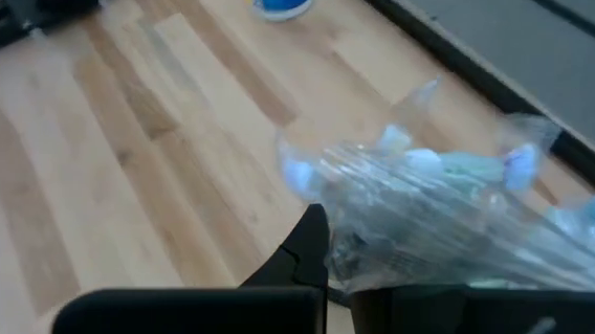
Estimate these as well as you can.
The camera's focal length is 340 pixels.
Give the depth of the surface at column 113, row 265 relative to the camera.
357 mm

Is the surface at column 208, row 129 out past 940 mm from the camera? Answer yes or no.
no

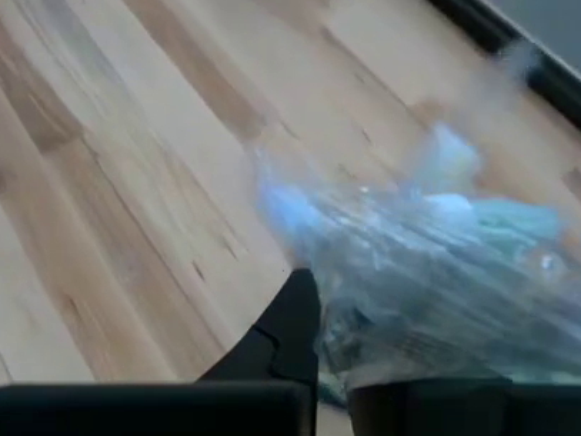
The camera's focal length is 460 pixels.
Give the depth of the surface at column 110, row 245 relative to the camera.
335 mm

Is the surface at column 558, row 172 out past 600 mm from the camera? Answer yes or no.
no

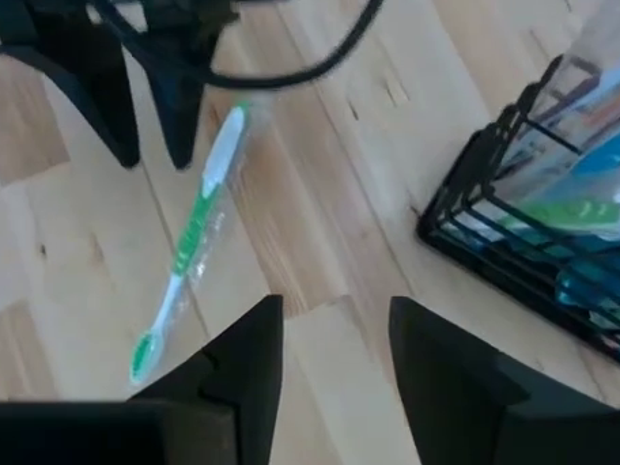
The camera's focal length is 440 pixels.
Give the depth of the surface at column 201, row 317 relative to the camera.
262 mm

Is the surface at column 367, row 431 out past 330 mm from the camera? Answer yes or no.
no

